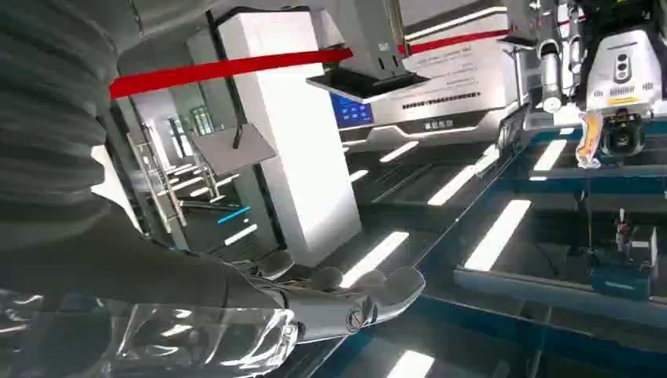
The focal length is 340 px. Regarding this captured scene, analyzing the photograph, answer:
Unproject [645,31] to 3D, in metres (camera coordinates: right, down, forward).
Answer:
(1.409, -0.723, 1.532)

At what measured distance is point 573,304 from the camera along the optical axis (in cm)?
216.4

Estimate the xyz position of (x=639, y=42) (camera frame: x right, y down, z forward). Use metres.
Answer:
(1.405, -0.683, 1.553)

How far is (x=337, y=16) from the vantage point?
1391 mm

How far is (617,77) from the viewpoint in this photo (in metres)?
1.65

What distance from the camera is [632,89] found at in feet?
5.32

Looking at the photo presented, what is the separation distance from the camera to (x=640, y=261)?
1.84m

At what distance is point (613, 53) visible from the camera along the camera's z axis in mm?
1630

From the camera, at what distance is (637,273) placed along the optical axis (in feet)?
6.03

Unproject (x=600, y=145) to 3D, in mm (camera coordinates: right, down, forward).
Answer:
(1526, -265, 1932)

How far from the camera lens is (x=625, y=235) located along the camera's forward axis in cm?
189.0

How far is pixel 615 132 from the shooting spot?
184.1cm
